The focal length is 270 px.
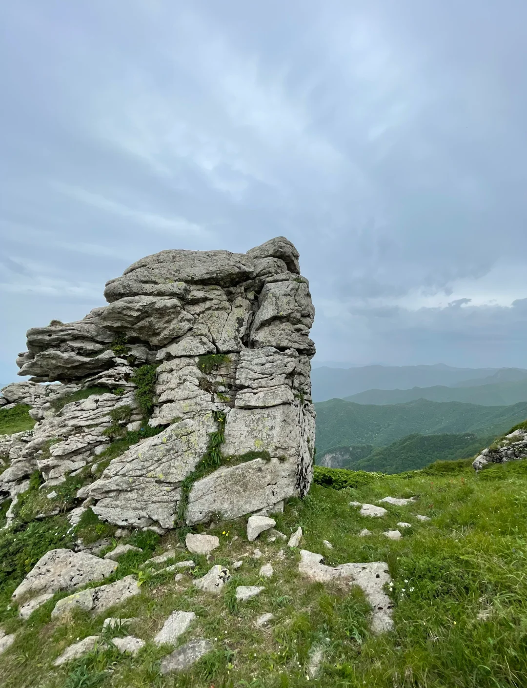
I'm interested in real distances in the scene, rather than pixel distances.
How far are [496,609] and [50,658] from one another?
11.3 meters

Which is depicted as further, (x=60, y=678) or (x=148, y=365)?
(x=148, y=365)

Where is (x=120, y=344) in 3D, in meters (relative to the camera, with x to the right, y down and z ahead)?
(-10.43, 0.02, 19.81)

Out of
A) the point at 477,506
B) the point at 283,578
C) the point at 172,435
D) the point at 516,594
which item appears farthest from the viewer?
the point at 172,435

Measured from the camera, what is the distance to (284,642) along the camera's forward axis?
6.81 metres

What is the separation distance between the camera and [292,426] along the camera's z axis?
16.5 metres

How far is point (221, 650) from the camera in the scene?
22.6ft

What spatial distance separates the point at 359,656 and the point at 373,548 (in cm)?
495

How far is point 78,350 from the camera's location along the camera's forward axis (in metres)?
19.5

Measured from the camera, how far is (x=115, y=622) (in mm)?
8164

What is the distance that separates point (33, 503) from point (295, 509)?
13.9 m

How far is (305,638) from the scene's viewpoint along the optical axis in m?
6.92

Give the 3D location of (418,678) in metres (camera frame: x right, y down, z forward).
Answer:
(2.89, 6.25, 5.08)

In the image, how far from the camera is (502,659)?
4.79m

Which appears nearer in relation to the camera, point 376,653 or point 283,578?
point 376,653

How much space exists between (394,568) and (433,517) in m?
5.60

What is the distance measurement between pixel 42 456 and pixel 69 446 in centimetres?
163

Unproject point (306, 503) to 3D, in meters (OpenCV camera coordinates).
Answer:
(2.50, 9.27, 15.78)

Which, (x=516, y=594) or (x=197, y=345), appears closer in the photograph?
(x=516, y=594)

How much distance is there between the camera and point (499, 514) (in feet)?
32.1

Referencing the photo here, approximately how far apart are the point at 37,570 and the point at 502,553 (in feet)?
53.2

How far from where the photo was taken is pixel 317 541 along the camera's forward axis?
1161cm

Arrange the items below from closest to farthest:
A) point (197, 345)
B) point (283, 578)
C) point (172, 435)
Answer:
point (283, 578)
point (172, 435)
point (197, 345)
